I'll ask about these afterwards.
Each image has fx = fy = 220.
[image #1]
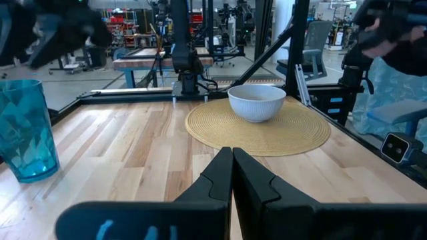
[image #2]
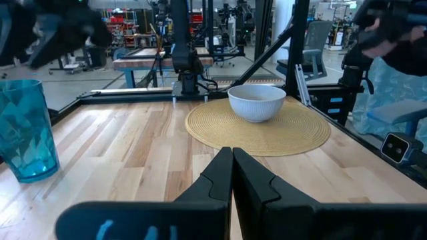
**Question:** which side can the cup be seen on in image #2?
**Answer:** left

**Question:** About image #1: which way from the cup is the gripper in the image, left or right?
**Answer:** right

